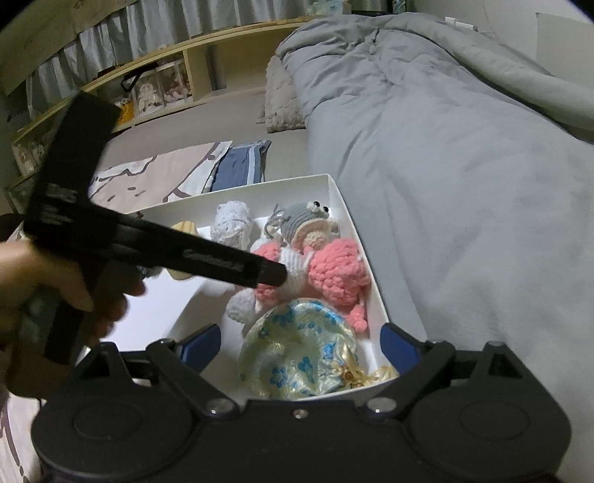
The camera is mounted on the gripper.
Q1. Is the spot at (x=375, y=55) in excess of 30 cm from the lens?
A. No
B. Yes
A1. B.

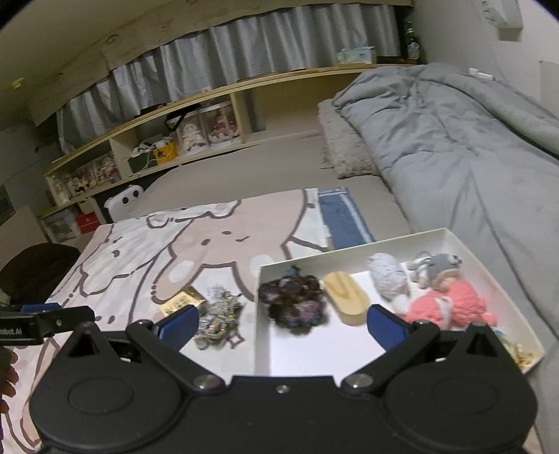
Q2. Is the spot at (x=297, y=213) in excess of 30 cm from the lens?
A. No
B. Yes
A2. B.

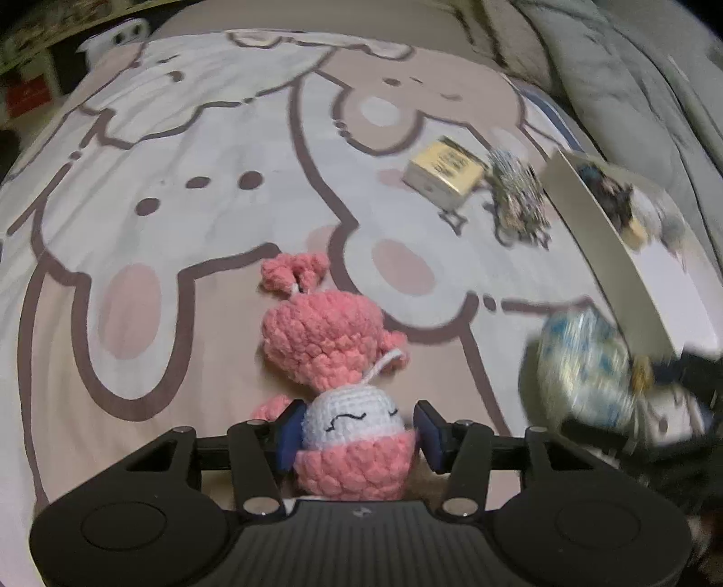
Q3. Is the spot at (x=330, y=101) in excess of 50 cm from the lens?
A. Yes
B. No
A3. B.

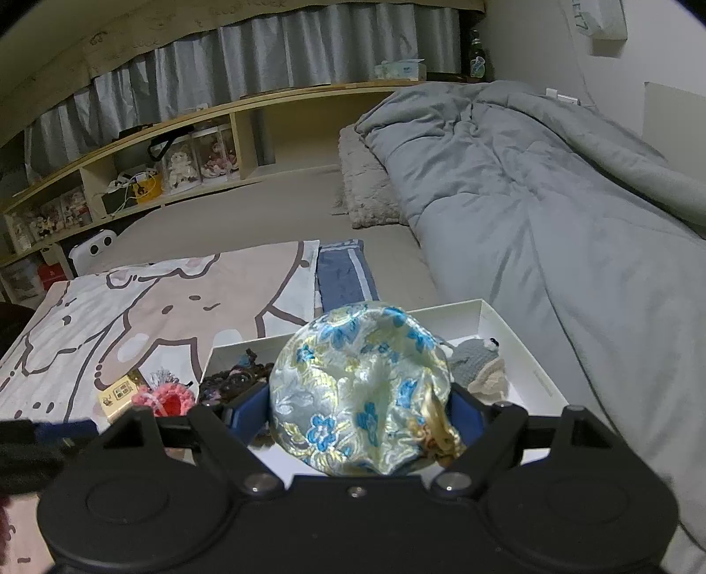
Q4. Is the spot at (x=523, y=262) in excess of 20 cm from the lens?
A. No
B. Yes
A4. B.

